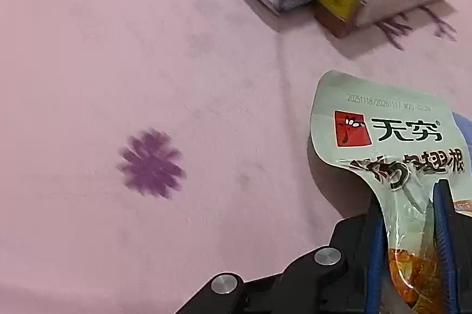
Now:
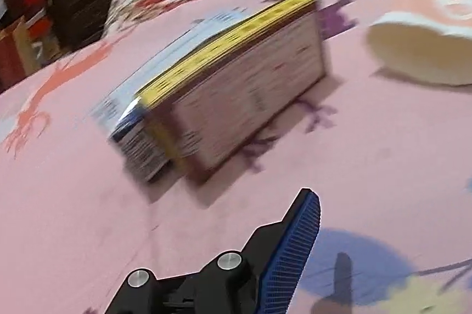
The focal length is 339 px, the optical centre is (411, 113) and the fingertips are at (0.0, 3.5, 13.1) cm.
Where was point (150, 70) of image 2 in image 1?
out of view
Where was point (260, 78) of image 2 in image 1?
out of view
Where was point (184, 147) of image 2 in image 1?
out of view
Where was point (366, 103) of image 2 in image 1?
out of view
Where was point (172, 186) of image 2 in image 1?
[305, 25]
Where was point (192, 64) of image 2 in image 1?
out of view
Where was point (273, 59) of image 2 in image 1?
out of view
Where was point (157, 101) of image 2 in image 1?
out of view
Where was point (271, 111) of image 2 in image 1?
[411, 4]
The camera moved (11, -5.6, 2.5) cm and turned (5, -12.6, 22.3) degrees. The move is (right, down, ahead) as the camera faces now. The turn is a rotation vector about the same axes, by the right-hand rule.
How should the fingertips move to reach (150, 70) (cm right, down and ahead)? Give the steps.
Same point in image 1: out of view, so can't triangulate
Estimated depth ≈ 15.7 cm
Right of the camera ≈ -15.6 cm
Down from the camera ≈ -2.6 cm
Offset = (right, down, depth) − fingertips = (-15.6, -2.6, 15.7) − (0.0, 3.5, 13.1) = (-15.6, -6.1, 2.6) cm
Would closing now pinch that exact spot? no
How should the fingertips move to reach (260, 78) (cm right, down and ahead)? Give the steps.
Same point in image 1: out of view, so can't triangulate
Estimated depth ≈ 17.9 cm
Right of the camera ≈ -8.6 cm
Down from the camera ≈ -2.0 cm
Offset = (right, down, depth) − fingertips = (-8.6, -2.0, 17.9) − (0.0, 3.5, 13.1) = (-8.6, -5.5, 4.8) cm
Would closing now pinch that exact spot? no
